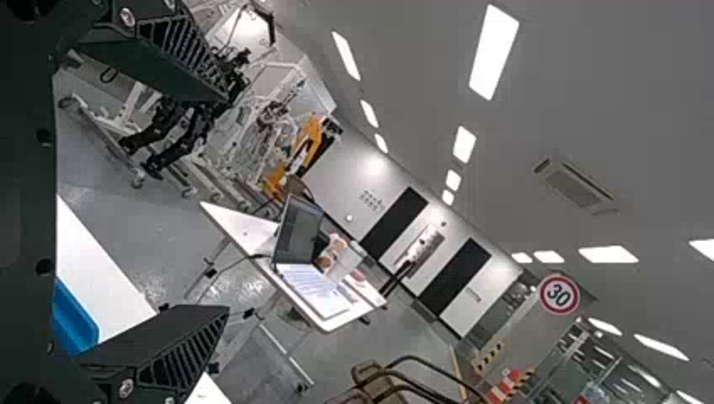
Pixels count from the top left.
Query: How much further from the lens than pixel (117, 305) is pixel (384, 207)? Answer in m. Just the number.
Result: 8.01
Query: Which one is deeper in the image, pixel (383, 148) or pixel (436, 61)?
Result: pixel (383, 148)
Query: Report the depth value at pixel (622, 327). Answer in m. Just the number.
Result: 7.24
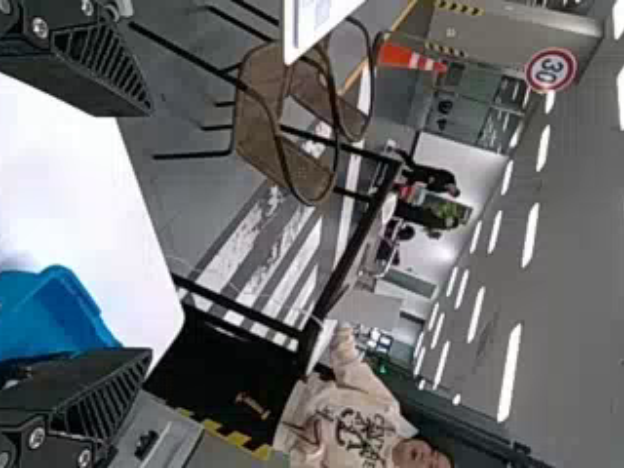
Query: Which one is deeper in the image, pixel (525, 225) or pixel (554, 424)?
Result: pixel (525, 225)
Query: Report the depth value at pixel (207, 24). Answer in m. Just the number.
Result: 1.84
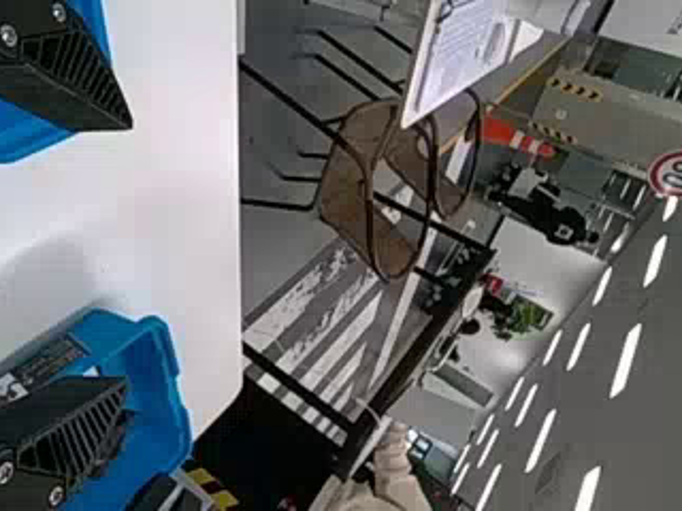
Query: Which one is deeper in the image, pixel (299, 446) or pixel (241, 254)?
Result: pixel (241, 254)
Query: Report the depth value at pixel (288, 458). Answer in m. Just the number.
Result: 1.73
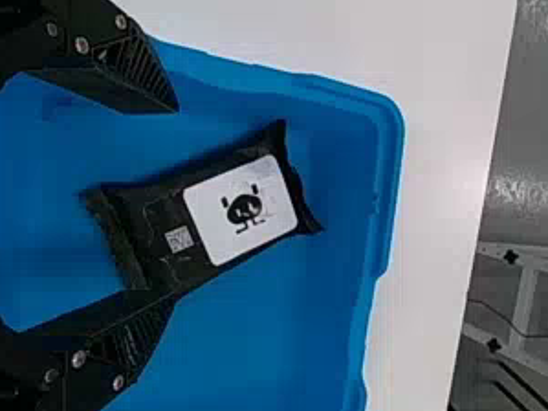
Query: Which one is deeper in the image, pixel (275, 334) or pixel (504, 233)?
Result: pixel (504, 233)
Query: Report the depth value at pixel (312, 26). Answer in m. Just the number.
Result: 0.30
